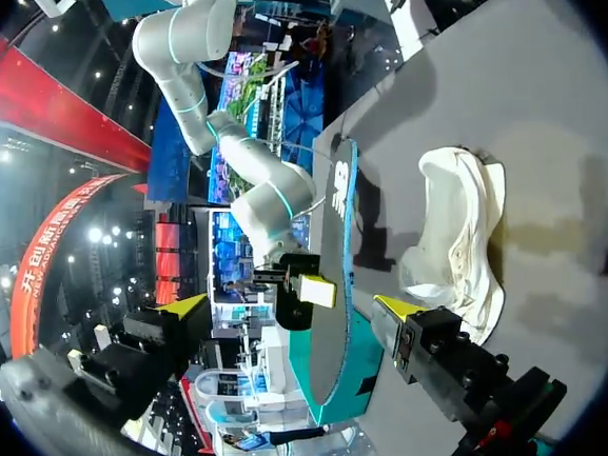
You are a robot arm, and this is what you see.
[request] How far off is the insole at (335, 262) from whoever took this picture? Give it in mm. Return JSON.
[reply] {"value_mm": 192}
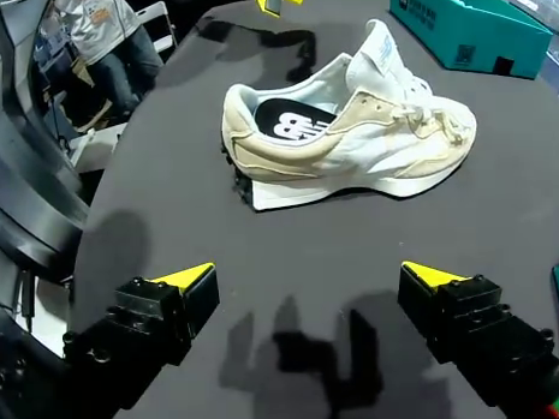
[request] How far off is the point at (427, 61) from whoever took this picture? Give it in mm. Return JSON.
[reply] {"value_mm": 371}
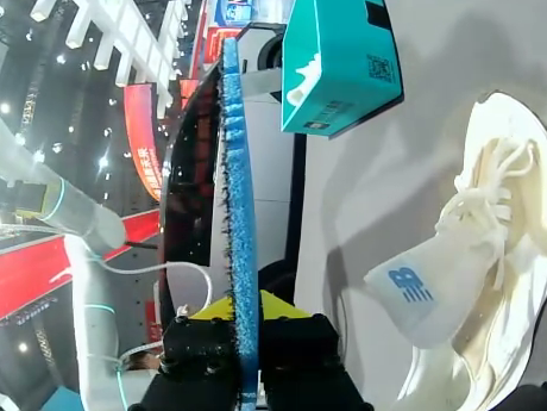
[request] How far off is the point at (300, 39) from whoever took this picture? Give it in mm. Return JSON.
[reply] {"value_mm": 607}
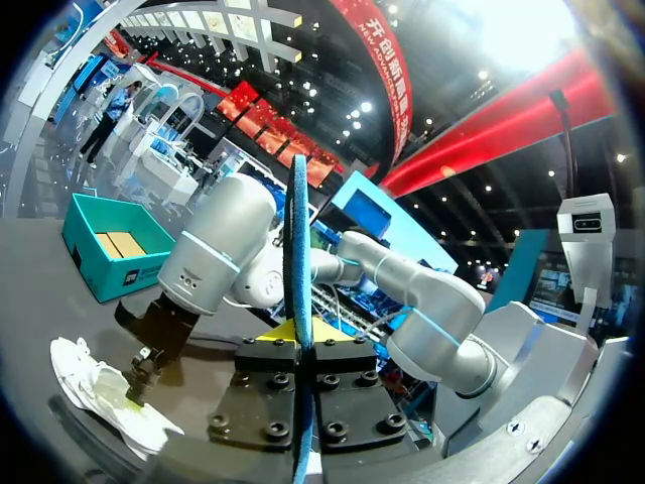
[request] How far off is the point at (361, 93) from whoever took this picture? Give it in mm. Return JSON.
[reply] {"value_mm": 3933}
